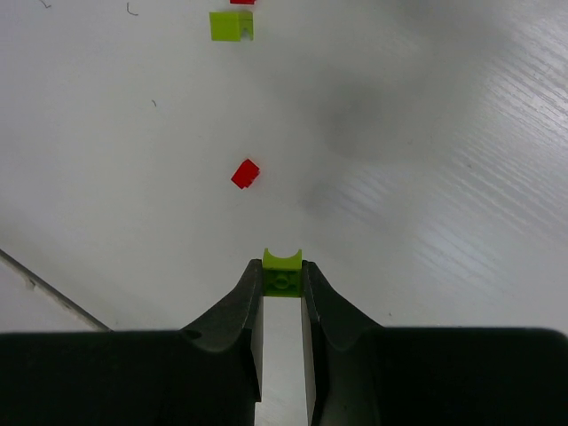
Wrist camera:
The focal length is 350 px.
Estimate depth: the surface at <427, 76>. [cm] Approx. 16.0 centimetres.
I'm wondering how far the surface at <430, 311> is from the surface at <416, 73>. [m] Approx. 0.140 metres.
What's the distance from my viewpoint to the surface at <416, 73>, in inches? Approx. 6.3 inches.
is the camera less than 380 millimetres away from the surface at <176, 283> Yes.
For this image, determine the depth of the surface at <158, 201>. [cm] Approx. 26.1 centimetres.
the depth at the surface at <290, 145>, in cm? Approx. 20.1 centimetres.
